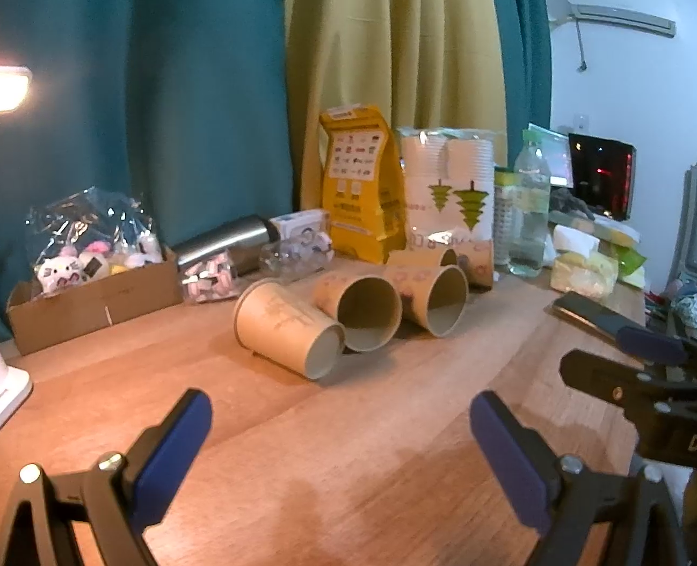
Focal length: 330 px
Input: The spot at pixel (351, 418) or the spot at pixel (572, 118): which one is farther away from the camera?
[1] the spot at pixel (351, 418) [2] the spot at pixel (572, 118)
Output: [2]
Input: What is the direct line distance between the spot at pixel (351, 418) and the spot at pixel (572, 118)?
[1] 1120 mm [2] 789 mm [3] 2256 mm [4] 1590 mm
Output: [3]
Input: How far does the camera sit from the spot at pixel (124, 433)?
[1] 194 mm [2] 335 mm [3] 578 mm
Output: [1]
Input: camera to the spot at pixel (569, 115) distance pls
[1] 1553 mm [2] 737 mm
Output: [1]
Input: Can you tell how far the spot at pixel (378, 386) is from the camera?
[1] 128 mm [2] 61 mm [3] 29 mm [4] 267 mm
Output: [4]
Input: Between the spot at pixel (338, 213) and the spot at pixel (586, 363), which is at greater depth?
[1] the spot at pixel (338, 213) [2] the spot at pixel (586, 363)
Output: [1]
